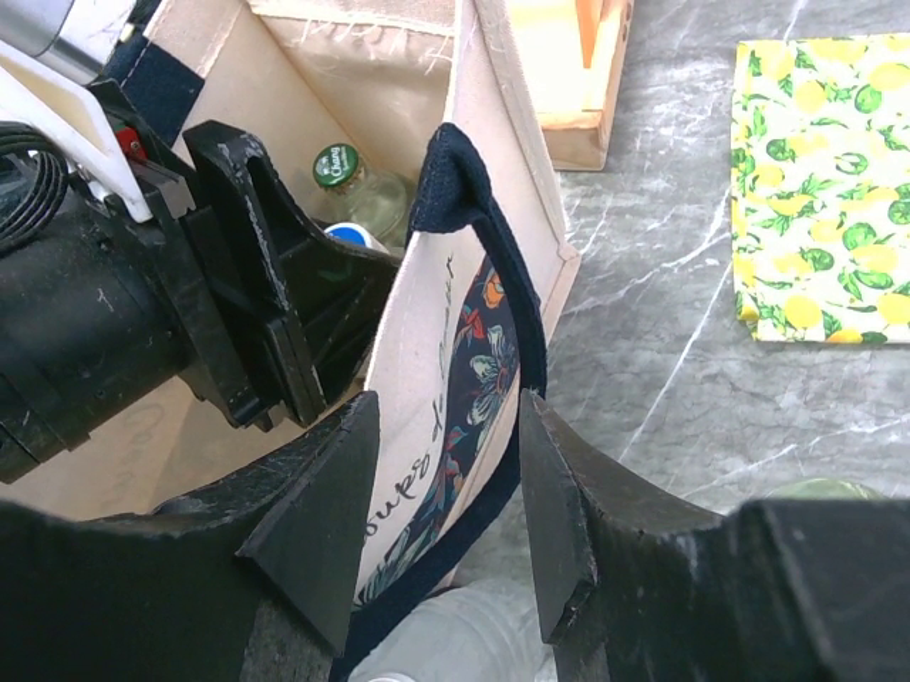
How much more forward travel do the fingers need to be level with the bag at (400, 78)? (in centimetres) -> around 18.3 cm
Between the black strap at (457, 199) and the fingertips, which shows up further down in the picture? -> the fingertips
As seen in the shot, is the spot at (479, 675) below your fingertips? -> yes
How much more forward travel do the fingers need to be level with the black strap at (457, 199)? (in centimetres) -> around 6.2 cm
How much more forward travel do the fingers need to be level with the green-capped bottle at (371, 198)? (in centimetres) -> around 17.8 cm
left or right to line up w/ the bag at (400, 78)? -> left
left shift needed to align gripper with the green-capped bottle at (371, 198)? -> yes
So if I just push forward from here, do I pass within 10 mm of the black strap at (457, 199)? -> no
